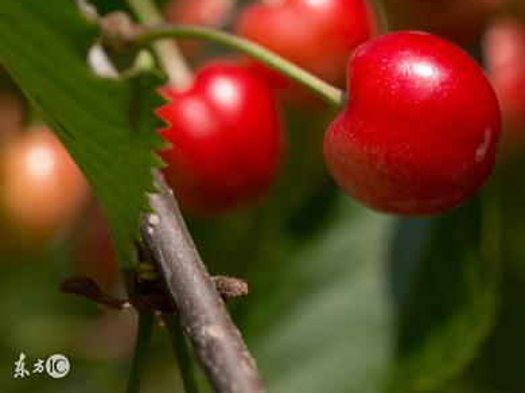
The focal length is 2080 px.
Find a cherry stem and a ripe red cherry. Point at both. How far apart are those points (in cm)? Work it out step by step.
Cherry stem: at (245, 49), depth: about 24.8 cm
Ripe red cherry: at (413, 125), depth: about 24.1 cm
Difference in the image plane: about 2.2 cm
Depth difference = 24.8 - 24.1 = 0.7 cm
Total distance = sqrt(difference in the image plane^2 + depth difference^2) = sqrt(2.2^2 + 0.7^2) = 2.3 cm
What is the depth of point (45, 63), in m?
0.232
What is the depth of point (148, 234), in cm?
23.2
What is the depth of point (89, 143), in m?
0.240
